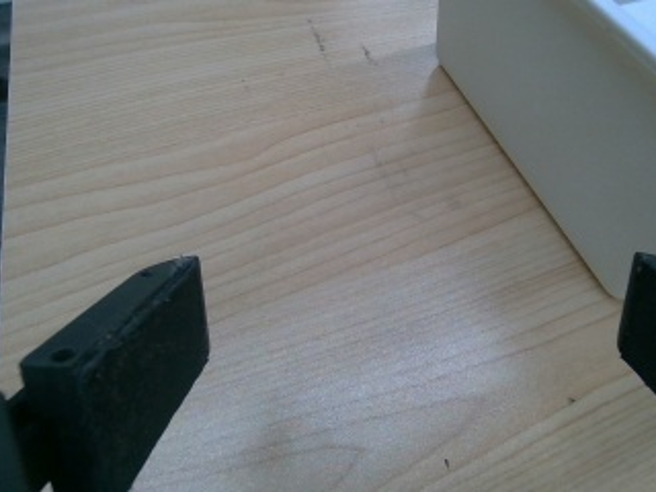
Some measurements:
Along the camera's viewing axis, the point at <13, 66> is 233 millimeters out.
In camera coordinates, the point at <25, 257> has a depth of 174 millimeters.
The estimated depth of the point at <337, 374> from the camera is 143 millimeters.
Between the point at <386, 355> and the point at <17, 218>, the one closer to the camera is the point at <386, 355>.
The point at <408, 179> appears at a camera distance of 182 millimeters.
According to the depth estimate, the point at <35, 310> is 162 millimeters from the camera.
